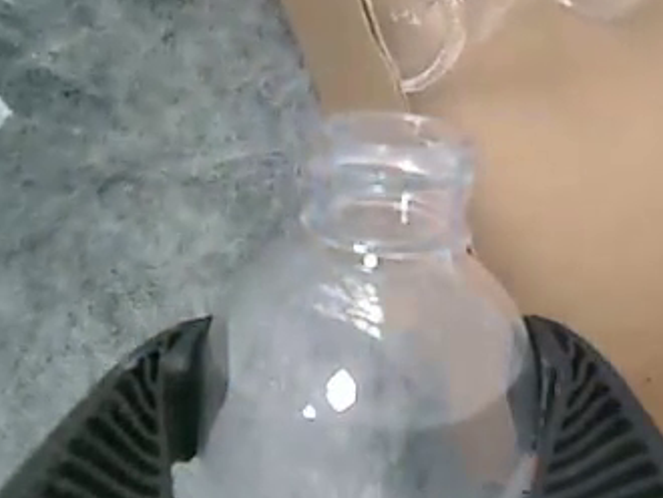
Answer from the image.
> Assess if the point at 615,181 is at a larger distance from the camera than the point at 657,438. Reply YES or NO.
YES
